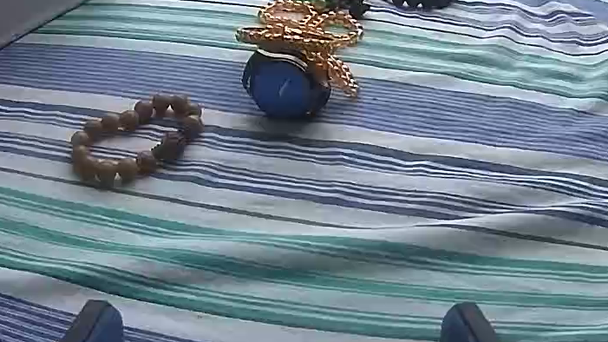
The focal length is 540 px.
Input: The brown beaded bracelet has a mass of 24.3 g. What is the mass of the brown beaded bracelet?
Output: The brown beaded bracelet has a mass of 24.3 g.
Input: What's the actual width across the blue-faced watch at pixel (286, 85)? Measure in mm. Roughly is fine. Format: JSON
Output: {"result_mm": 52}
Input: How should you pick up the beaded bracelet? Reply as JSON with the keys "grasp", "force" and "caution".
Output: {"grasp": "close the fingers across one side of the bead loop", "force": "gentle", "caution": "avoid pinching the cloth underneath or pulling hard on the string"}
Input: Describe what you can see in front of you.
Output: A brown beaded bracelet, a dark round item with a blue face, and some gold-coloured beaded or chain-like jewellery lie on a striped cloth, with a few dark items at the top edge and two gripper fingertips at the bottom.
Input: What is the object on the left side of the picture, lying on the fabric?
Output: It is a bracelet made of round brown beads.
